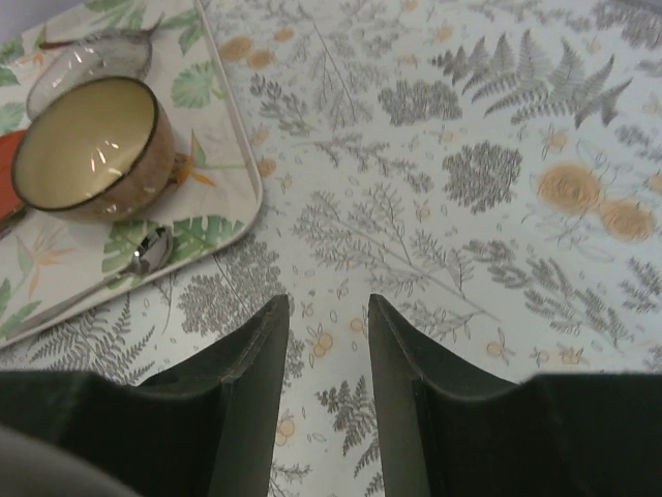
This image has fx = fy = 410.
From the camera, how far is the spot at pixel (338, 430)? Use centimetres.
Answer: 25.2cm
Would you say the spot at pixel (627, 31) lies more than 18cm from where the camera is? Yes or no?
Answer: Yes
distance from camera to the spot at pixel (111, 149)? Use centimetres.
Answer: 36.0cm
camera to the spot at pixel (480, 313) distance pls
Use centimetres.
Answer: 26.2cm
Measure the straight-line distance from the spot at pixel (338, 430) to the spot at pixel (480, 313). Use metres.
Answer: 0.117m
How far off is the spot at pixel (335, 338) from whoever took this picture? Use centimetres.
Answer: 27.7cm
